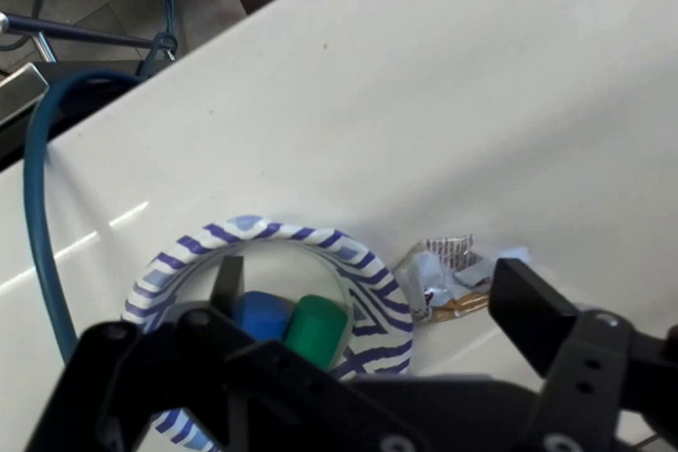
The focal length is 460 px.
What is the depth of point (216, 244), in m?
0.204
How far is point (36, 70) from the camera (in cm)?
26.6
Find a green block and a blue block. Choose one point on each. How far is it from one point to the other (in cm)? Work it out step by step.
Green block: at (317, 325), depth ≈ 24.9 cm
Blue block: at (261, 311), depth ≈ 24.9 cm
Difference in the image plane ≈ 3.1 cm
Depth difference = 24.9 − 24.9 = 0.0 cm
Total distance = √(difference in the image plane² + depth difference²) = √(3.1² + 0.0²) = 3.1 cm
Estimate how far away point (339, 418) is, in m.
0.075
